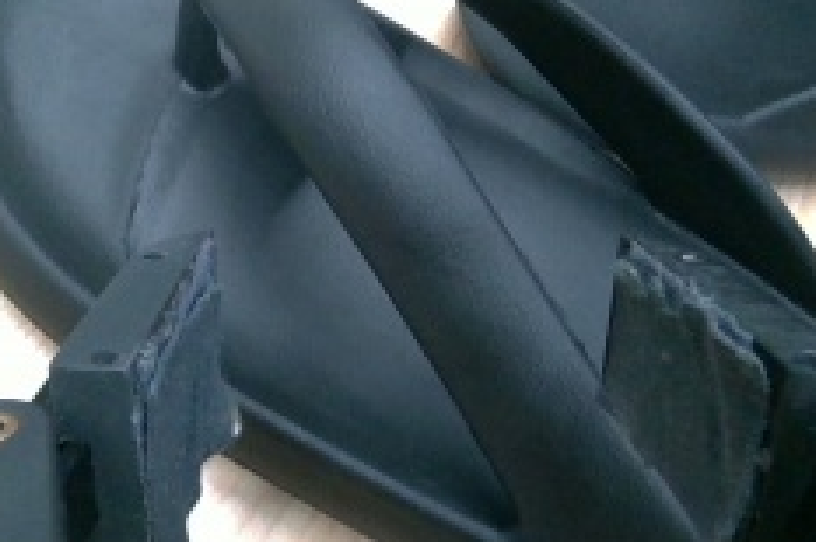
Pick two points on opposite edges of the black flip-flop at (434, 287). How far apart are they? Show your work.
True size ≈ 11.8 cm
Edge pixels: (304, 499), (594, 29)
Size in pixels = sqrt((594 - 304)^2 + (499 - 29)^2) = 552 px
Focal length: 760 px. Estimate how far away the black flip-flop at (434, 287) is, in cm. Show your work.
Depth = focal length * true size / size in pixels = 760 * 11.8 / 552 = 16.2 cm
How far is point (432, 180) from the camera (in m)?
0.134
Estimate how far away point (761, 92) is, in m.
0.229
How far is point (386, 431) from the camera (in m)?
0.146
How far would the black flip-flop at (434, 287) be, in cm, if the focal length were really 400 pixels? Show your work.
Depth = focal length * true size / size in pixels = 400 * 11.8 / 552 = 8.6 cm
